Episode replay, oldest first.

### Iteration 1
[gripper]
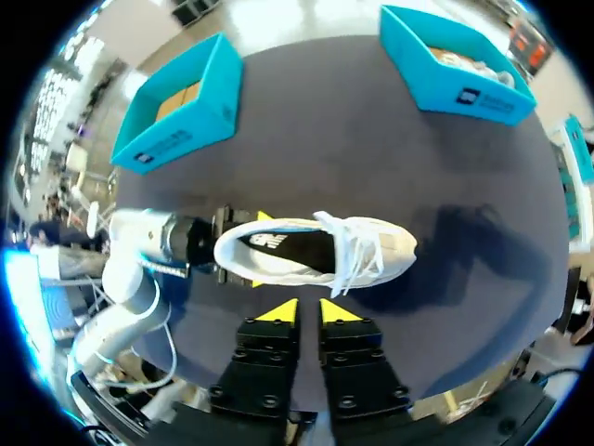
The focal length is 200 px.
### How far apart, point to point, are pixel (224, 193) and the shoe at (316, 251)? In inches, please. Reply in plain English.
That's roughly 8.9 inches.

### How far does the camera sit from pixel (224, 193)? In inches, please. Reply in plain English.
14.5 inches, roughly.

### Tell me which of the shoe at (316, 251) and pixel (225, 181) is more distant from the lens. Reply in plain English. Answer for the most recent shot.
Pixel (225, 181) is farther.

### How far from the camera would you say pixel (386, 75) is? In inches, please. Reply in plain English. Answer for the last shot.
I'd estimate 13.0 inches.


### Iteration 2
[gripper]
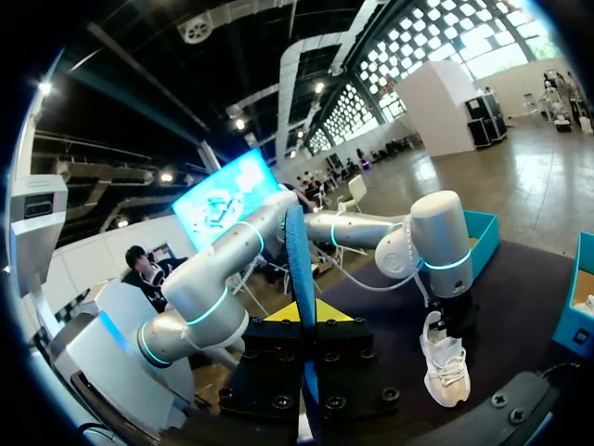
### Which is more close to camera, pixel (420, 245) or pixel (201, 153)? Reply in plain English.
Looks like pixel (420, 245).

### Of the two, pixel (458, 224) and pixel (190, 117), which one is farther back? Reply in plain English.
pixel (190, 117)


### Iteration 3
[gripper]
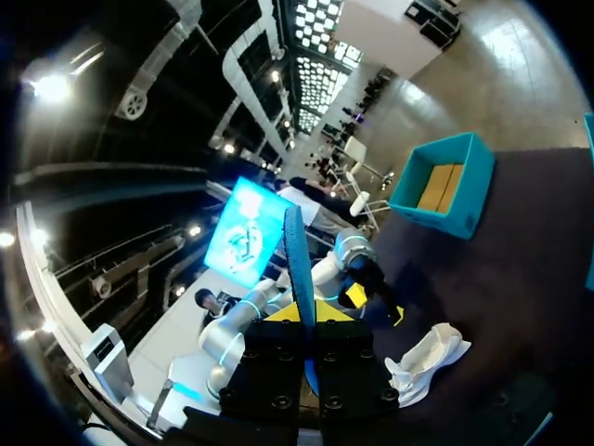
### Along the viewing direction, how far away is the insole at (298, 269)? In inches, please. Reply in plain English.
I'd estimate 3.5 inches.

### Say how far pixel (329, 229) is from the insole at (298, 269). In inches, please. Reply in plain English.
Approximately 110.6 inches.


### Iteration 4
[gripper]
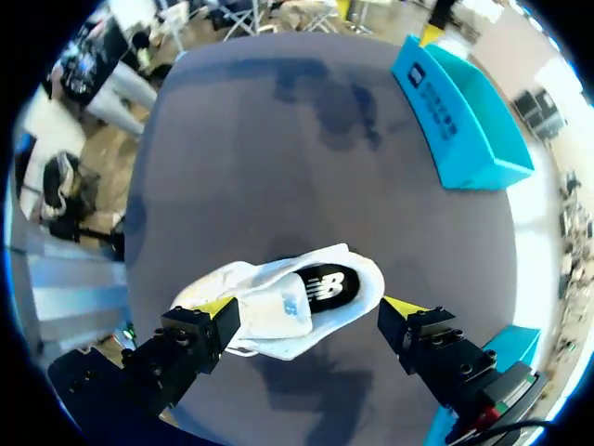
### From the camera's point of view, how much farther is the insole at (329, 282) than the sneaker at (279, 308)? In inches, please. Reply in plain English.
Close to 2.0 inches.

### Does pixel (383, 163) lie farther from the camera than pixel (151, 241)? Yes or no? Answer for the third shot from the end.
Yes.

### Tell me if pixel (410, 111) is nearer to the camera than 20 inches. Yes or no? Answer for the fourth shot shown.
Yes.

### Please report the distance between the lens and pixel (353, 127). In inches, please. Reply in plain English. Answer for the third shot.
250.9 inches.

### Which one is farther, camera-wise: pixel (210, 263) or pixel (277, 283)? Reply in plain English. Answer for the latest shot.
Pixel (210, 263) is further.

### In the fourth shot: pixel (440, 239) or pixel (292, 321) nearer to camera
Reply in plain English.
Pixel (292, 321).

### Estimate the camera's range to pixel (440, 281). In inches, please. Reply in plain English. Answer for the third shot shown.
The depth is 19.0 inches.

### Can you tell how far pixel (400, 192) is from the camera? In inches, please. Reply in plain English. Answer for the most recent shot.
The depth is 12.3 inches.

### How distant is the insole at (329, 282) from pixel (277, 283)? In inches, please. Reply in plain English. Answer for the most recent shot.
Straight line: 2.8 inches.

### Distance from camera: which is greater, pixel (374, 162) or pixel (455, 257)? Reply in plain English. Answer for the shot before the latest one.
I think pixel (374, 162).

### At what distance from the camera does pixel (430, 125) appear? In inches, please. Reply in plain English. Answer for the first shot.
The depth is 12.1 inches.

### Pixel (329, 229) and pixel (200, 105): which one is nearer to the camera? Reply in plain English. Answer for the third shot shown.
Pixel (329, 229) is closer to the camera.

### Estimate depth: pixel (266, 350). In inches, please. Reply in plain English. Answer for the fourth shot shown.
Around 6.4 inches.

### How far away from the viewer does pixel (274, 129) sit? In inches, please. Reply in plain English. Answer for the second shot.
Maybe 257.9 inches.

